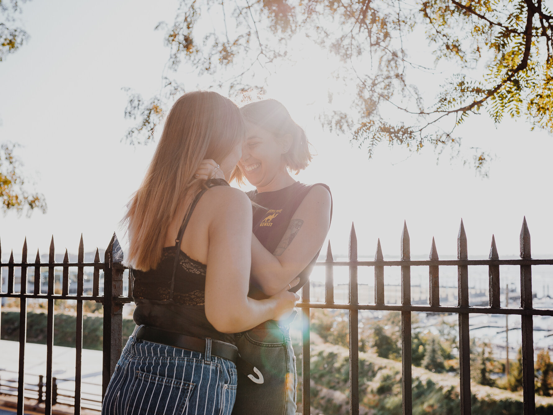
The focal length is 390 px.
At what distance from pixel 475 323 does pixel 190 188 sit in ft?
140

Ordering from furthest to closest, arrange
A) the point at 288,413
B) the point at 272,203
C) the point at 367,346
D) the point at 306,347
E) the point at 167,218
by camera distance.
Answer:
the point at 367,346 → the point at 306,347 → the point at 272,203 → the point at 288,413 → the point at 167,218

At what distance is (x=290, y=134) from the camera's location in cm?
214

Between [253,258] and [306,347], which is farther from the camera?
[306,347]

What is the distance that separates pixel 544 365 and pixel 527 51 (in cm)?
2111

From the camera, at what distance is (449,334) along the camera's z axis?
27.1m

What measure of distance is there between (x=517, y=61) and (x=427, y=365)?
76.5 ft

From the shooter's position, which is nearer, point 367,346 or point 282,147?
point 282,147

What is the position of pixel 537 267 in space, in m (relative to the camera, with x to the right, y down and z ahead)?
(1.84, 0.42, 2.72)

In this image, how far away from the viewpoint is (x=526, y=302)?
2.47 m

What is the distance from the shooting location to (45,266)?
3.59 m

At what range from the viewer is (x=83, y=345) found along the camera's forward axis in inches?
1028

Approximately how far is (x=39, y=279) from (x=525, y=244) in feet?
12.8

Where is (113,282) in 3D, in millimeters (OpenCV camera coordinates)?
(-1312, 601, 3118)

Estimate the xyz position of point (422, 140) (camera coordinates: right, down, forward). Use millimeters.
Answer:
(1371, -628, 3612)

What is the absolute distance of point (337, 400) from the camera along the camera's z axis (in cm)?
1822

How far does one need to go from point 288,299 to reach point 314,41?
3370 mm

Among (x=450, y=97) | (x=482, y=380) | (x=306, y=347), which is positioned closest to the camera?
(x=306, y=347)

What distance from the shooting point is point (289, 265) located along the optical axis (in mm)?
1566

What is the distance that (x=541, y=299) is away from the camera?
107 ft

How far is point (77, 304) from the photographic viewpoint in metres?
3.30

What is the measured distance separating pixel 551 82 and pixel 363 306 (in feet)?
9.37

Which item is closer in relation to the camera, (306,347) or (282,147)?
(282,147)
